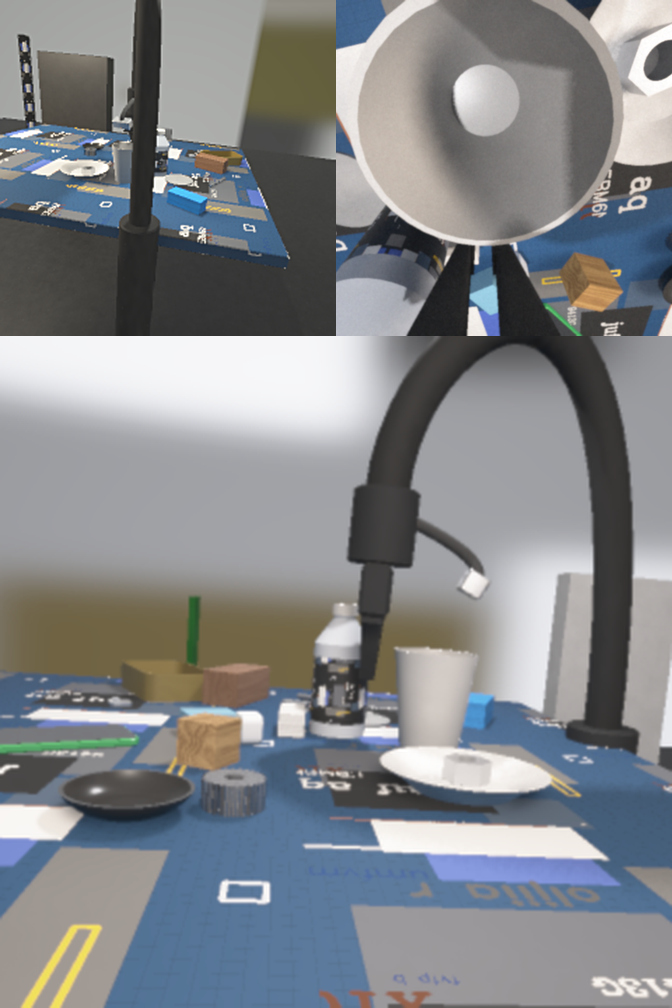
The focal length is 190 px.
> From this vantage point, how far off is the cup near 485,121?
168 millimetres
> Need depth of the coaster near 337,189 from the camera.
183 millimetres
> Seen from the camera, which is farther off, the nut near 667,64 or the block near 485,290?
the block
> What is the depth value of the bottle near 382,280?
97 millimetres
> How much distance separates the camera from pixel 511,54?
102 millimetres
